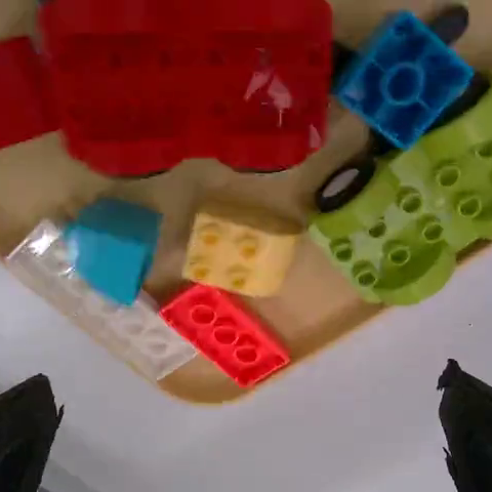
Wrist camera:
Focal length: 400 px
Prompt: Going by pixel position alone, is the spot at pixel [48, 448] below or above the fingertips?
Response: below

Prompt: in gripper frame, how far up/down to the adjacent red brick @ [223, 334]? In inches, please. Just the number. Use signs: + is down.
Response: 2.2

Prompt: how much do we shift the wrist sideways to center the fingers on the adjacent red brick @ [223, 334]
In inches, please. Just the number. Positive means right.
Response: -0.5

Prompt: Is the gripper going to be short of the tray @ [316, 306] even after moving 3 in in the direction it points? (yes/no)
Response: yes

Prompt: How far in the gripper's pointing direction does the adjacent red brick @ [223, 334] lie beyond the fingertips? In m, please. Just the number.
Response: 0.093

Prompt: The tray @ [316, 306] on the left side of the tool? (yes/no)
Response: no

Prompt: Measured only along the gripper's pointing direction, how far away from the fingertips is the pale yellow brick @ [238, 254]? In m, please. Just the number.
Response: 0.085

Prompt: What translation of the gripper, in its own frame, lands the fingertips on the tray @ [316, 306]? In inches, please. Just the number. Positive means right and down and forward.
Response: (1.4, 1.8, 4.1)

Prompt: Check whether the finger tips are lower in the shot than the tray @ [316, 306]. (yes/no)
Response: yes

